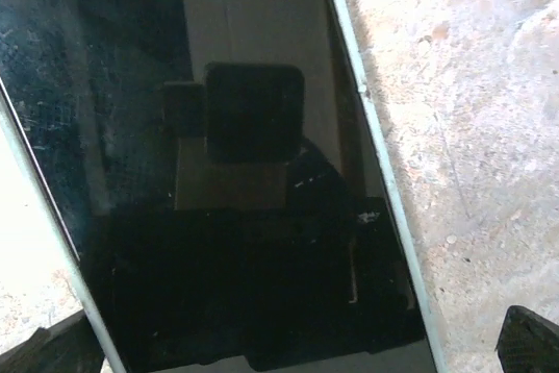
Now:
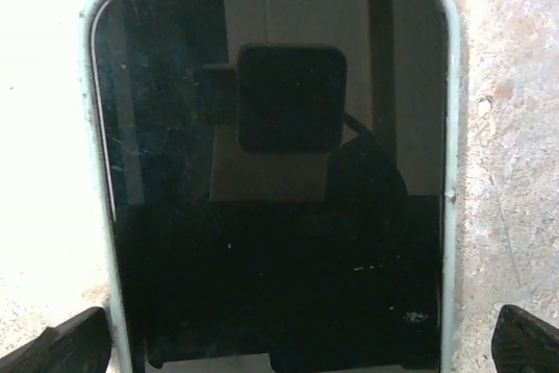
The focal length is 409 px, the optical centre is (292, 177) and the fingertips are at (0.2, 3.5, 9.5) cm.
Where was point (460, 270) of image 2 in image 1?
[413, 205]
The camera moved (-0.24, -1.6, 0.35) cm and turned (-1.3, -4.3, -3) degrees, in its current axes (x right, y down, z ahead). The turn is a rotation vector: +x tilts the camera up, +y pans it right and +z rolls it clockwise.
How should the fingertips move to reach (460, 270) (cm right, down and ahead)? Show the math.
In image 1: (413, 205)
Lens distortion: small
Corrected for the turn = (413, 205) rotated by (1.3, 4.3, 3) degrees = (446, 204)
Parallax in y = 204 - 270 = -66 px
Pixels from centre = 204 - 177 = 27 px
Depth = (focal length * move down - pixels from centre * move ahead) / parallax = (409 * (-1.6) - 27 * 0.35) / (-66) = (-654.4 - 9.45) / (-66) = -663.85 / (-66) = 10.1 cm
Right of the camera = (x - centre x) * depth / focal length = (460 - 292) * 10.1 / 409 = 4.1 cm
Down from the camera = (y - centre y) * depth / focal length = (270 - 177) * 10.1 / 409 = 2.3 cm
From the fingertips = (right, down, depth) - fingertips = (4.1, 2.3, 10.1) - (0.2, 3.5, 9.5) = (3.9, -1.2, 0.6) cm
If I closed now, would that point be between the fingertips? maybe
